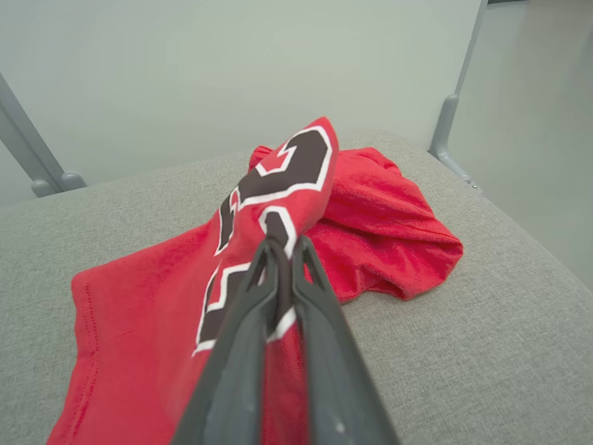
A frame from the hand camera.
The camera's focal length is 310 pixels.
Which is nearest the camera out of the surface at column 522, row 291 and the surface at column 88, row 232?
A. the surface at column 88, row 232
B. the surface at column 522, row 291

B.

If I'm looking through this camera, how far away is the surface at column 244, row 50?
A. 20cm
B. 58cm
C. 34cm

B.

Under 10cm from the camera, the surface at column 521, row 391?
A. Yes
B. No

B.

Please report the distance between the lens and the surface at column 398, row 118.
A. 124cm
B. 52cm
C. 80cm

C.

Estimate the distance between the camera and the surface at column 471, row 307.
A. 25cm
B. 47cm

A.

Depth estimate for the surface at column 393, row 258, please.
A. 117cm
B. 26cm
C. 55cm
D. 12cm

B.

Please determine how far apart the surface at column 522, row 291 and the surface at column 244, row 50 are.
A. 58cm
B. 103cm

A.

